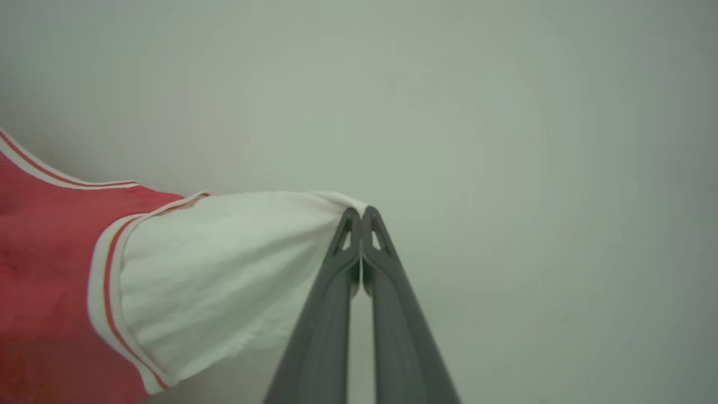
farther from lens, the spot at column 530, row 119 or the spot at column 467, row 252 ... spot at column 467, row 252
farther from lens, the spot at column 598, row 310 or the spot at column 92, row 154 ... spot at column 598, row 310
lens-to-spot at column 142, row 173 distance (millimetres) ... 271
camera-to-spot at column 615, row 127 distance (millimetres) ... 269
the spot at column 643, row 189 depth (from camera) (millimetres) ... 290
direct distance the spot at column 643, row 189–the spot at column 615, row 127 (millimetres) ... 85
